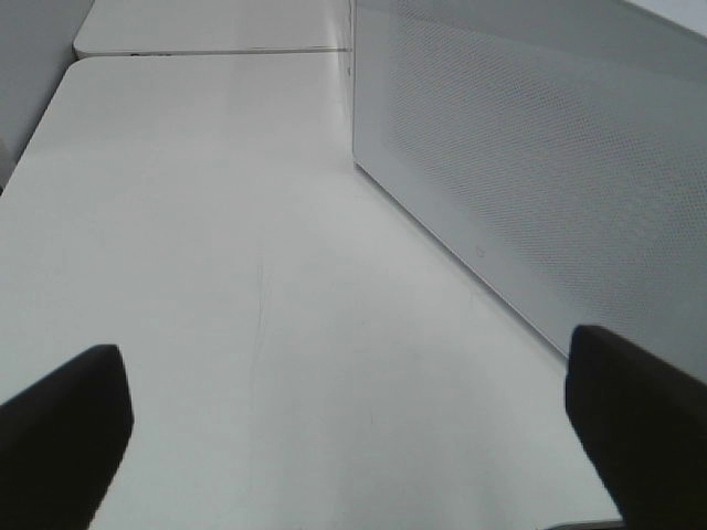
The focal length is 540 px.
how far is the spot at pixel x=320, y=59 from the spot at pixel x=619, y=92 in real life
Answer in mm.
461 millimeters
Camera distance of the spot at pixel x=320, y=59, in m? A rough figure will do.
0.67 meters
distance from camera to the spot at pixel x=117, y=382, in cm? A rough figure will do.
12 centimeters
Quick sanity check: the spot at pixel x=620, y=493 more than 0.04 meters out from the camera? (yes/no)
Yes
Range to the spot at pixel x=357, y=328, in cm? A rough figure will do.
41 centimeters
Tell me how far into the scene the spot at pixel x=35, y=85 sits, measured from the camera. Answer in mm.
599 millimeters
